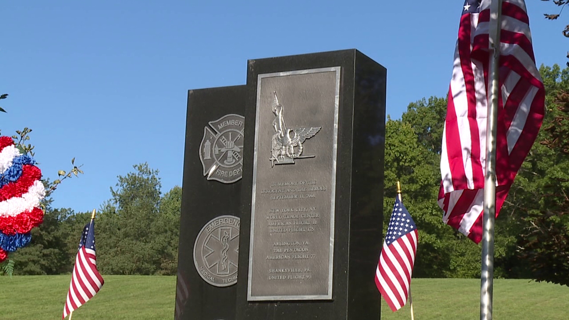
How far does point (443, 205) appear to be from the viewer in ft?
27.3

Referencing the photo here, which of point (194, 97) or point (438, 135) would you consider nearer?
point (194, 97)

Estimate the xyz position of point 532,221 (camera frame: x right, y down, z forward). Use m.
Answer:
(5.04, 1.25, 16.30)

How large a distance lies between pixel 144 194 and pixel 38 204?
60121 millimetres

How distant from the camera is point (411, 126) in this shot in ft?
174

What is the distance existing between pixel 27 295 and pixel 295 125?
21422 mm

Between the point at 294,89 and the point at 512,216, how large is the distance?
121ft

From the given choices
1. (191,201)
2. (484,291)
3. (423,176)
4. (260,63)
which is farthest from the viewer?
(423,176)

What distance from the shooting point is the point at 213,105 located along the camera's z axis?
1279 centimetres

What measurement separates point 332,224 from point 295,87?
1.84 m

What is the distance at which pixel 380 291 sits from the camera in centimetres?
1025

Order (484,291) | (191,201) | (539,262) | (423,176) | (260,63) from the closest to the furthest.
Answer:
(484,291) → (260,63) → (191,201) → (539,262) → (423,176)

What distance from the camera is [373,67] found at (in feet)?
33.5

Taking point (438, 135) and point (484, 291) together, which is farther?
point (438, 135)

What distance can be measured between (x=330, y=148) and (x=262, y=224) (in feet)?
4.15

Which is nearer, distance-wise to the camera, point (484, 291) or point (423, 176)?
point (484, 291)

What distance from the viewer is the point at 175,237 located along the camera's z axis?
5800 cm

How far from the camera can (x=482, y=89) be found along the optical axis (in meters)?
8.22

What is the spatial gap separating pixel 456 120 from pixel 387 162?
40.4m

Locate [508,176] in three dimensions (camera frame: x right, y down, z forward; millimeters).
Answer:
(2252, 166, 8086)

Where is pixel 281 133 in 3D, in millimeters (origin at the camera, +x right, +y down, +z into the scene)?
(-35, -327, 10008)

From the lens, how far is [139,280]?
107 feet

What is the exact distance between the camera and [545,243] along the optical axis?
607 inches
